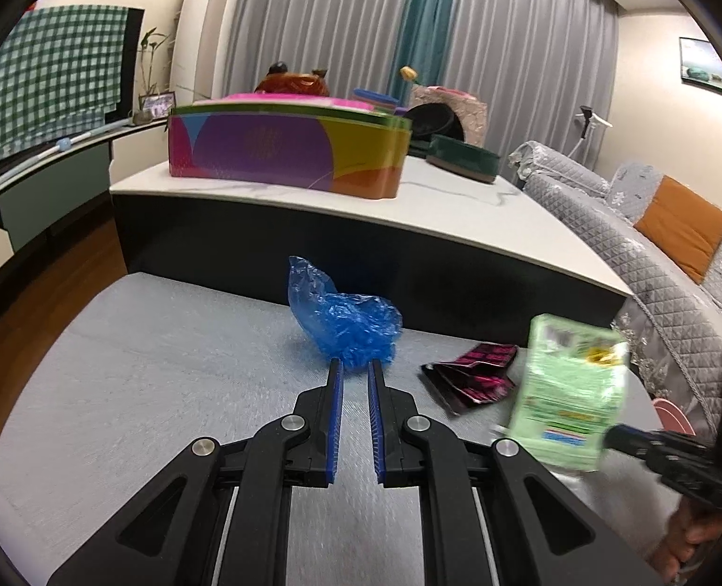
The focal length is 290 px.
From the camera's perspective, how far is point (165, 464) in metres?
0.126

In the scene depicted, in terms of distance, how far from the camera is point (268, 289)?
0.256m

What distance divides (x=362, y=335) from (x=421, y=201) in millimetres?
150

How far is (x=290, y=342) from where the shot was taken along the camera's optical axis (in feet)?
0.756

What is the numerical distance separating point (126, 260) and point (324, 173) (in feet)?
0.813

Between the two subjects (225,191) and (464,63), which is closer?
(225,191)

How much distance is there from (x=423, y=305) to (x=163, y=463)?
0.781ft

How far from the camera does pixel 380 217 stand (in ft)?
0.701

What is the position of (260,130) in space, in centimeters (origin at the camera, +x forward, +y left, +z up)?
(20.9, 8.5, 13.9)

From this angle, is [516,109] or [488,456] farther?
[516,109]

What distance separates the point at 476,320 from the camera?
10.10 inches

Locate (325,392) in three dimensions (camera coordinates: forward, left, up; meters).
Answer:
(0.096, 0.012, -0.034)

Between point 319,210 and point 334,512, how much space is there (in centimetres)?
20.5

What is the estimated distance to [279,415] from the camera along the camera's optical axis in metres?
0.177

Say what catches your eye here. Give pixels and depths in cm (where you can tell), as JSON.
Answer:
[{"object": "grey cloth", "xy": [144, 364], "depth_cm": 17.7}, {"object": "colourful tin", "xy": [285, 147], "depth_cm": 21.7}, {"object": "low white-topped table", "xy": [450, 209], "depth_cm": 27.0}, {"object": "dark pink wrapper", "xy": [474, 376], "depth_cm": 20.9}, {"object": "crumpled blue plastic bag", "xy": [344, 320], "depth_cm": 19.2}, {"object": "quilted sofa", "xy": [661, 270]}]

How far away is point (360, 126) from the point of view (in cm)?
20.4

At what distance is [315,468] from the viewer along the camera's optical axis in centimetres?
6.3

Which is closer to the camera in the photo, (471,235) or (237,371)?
(237,371)
